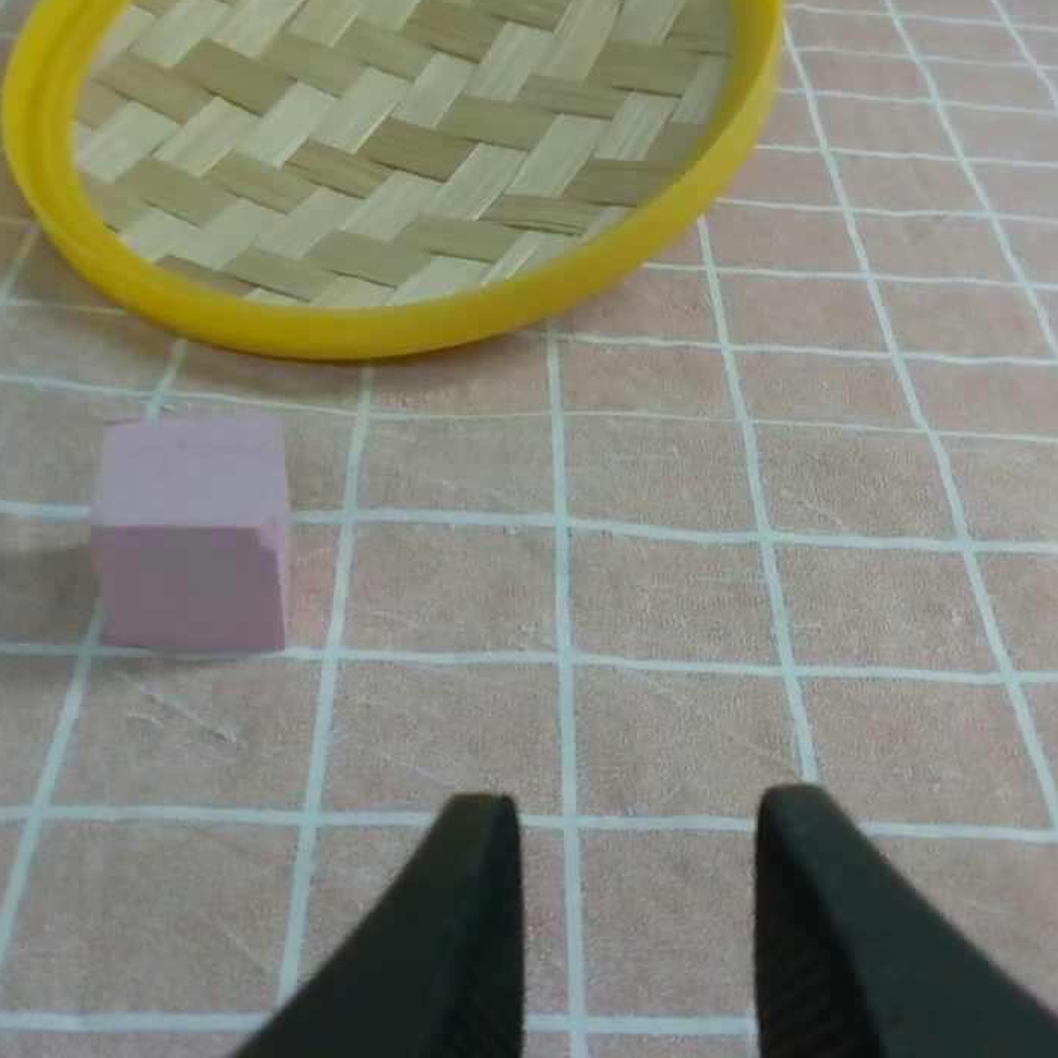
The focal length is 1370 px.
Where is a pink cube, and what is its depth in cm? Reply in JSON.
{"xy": [191, 487], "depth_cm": 26.4}
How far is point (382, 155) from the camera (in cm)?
40.0
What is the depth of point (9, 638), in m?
0.277
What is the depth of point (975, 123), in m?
0.487
